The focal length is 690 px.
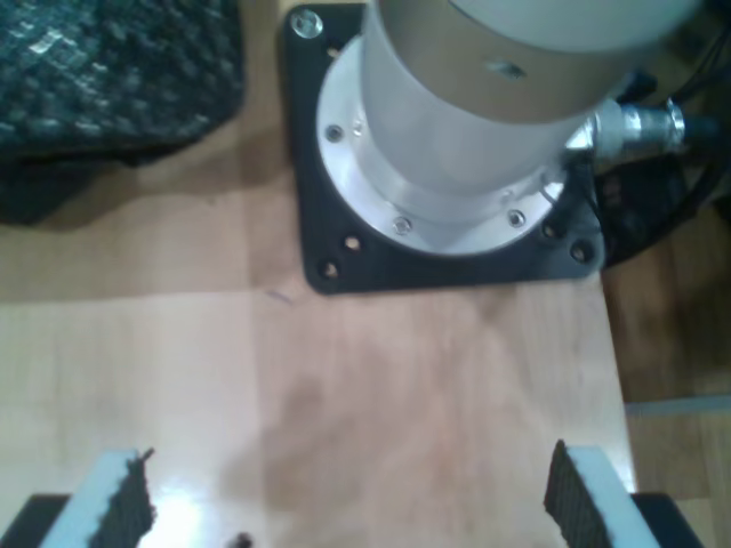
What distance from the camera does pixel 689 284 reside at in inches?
49.86

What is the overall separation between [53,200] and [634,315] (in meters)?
1.120

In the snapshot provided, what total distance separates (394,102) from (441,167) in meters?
0.028

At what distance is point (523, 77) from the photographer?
0.181 m

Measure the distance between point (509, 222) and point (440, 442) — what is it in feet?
0.344

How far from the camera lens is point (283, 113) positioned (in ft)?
1.120

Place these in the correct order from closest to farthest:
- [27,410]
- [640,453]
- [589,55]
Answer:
[589,55]
[27,410]
[640,453]

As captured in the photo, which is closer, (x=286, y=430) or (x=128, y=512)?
(x=128, y=512)

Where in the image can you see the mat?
[115, 80]

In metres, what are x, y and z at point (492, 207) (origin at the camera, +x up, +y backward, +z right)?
(0.028, -0.270, 0.049)

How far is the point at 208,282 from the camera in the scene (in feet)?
1.053

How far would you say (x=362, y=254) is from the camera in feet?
1.074

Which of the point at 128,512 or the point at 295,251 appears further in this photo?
the point at 295,251

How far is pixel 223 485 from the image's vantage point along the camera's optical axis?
30.5cm

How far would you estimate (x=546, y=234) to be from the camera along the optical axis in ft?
1.077

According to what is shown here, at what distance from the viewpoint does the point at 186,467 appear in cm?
30.5

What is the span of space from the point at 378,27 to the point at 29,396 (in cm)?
21.3

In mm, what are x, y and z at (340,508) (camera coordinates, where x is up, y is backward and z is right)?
(-101, -309, -11)
